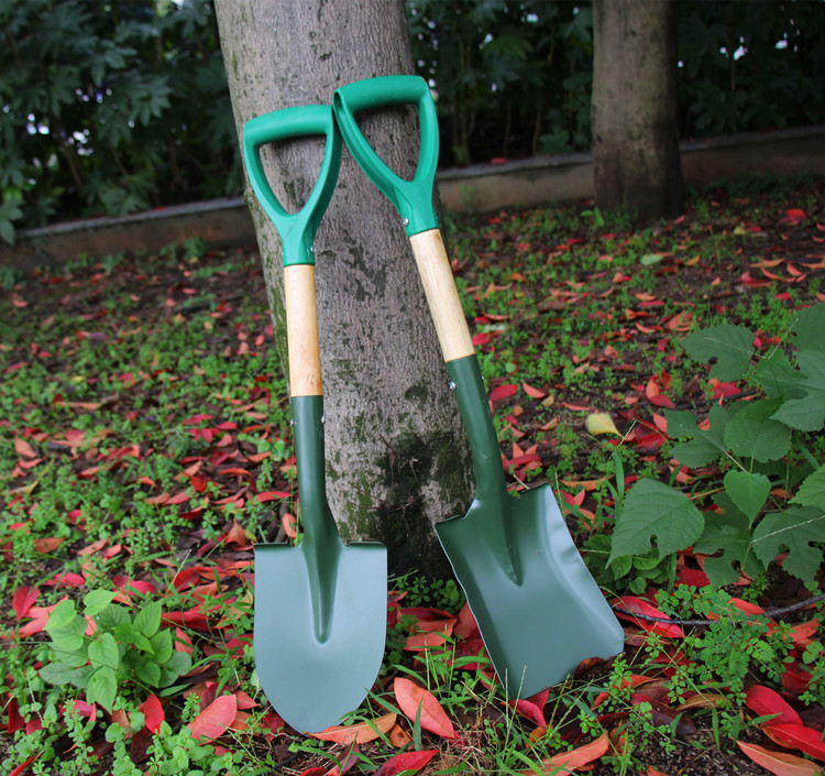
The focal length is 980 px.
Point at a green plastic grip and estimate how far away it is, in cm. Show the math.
Position in the image: (322, 187)
Edges: (290, 108), (298, 263)
Apparent size = sqrt((298 - 290)^2 + (263 - 108)^2) = 155 px
True size ≈ 17.3 cm
Depth = focal length * true size / apparent size = 980 * 17.3 / 155 = 109.4 cm
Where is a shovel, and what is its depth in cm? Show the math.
Position in the image: (314, 572)
Edges: (292, 110), (322, 727)
Apparent size = sqrt((322 - 292)^2 + (727 - 110)^2) = 618 px
True size ≈ 68.4 cm
Depth = focal length * true size / apparent size = 980 * 68.4 / 618 = 108.5 cm
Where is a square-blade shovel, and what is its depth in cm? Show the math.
Position in the image: (496, 525)
Edges: (373, 80), (558, 679)
Apparent size = sqrt((558 - 373)^2 + (679 - 80)^2) = 627 px
True size ≈ 69.4 cm
Depth = focal length * true size / apparent size = 980 * 69.4 / 627 = 108.5 cm
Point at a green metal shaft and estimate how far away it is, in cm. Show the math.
Position in the image: (316, 509)
Edges: (305, 396), (325, 641)
Apparent size = sqrt((325 - 305)^2 + (641 - 396)^2) = 246 px
True size ≈ 27.2 cm
Depth = focal length * true size / apparent size = 980 * 27.2 / 246 = 108.4 cm
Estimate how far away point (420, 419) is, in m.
1.23
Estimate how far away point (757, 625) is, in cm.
104.9
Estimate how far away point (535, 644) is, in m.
1.07
